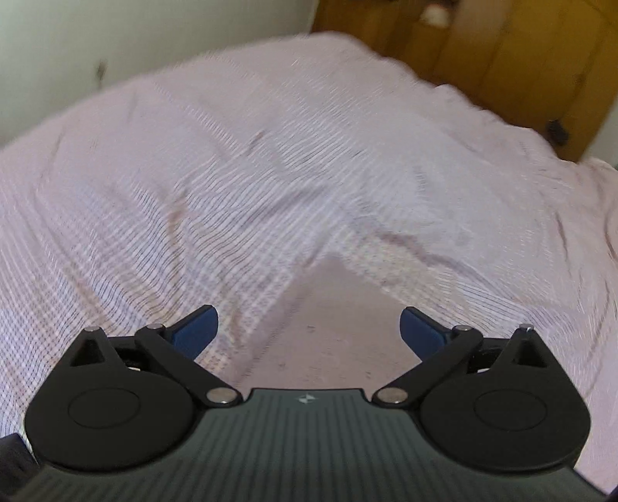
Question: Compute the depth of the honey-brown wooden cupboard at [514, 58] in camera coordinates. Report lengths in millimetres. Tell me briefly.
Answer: Close to 1653 millimeters.

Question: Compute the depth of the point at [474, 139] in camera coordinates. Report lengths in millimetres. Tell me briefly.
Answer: Close to 859 millimeters.

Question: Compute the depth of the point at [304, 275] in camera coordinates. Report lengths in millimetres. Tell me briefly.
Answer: Close to 351 millimeters.

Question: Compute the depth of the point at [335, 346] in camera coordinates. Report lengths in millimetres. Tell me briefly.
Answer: Close to 305 millimeters.

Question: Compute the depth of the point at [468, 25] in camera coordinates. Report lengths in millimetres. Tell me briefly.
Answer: Close to 1694 millimeters.

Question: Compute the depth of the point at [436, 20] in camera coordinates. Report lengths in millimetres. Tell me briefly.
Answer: Close to 1919 millimeters.

